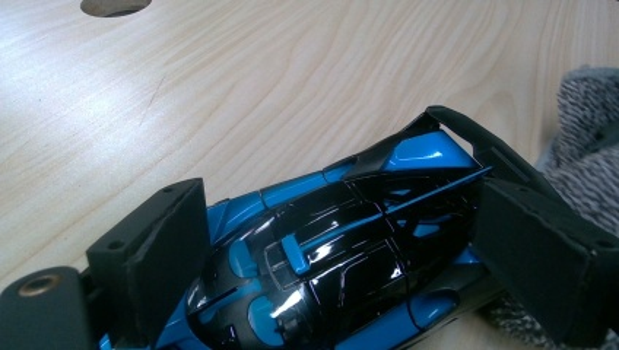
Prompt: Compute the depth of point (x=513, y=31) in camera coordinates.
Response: 23.7 cm

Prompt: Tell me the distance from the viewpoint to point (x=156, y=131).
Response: 15.9 cm

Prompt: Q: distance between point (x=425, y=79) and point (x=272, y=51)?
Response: 9.8 cm

